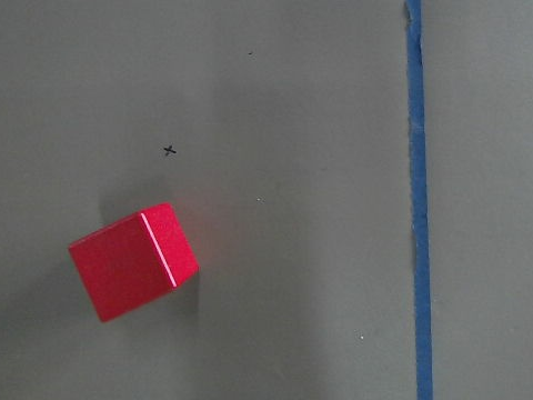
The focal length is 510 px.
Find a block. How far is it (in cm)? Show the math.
Position in the image: (138, 258)
Edge pixels: (83, 284), (184, 237)
Size in pixels = √((184 − 83)² + (284 − 237)²) = 111 px
Real size ≈ 6.4 cm
Depth = focal length × real size ÷ size in pixels = 510 × 6.4 ÷ 111 = 29.4 cm
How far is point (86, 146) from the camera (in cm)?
34.7
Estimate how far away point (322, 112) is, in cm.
33.7
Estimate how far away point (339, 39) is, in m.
0.338
